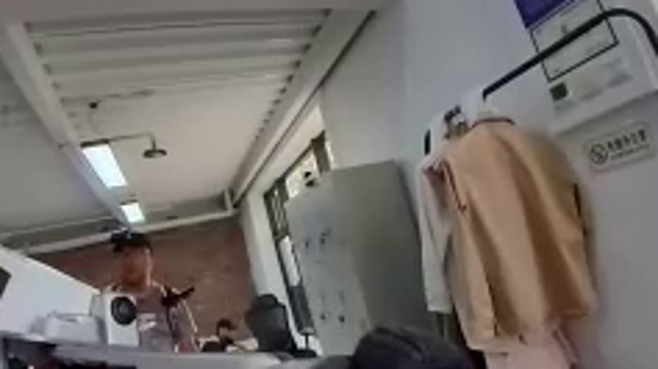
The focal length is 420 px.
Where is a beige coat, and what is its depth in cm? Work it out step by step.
Position in the image: (509, 201)
Edges: (493, 124), (533, 336)
Span in the image = sqrt((533 - 493)**2 + (336 - 124)**2) = 216 px
True span ~ 72.5 cm
Distance = focal length * true span / span in the image = 420 * 72.5 / 216 = 141.0 cm
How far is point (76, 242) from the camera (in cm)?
461.6
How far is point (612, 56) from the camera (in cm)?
123.3
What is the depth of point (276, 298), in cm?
452.6
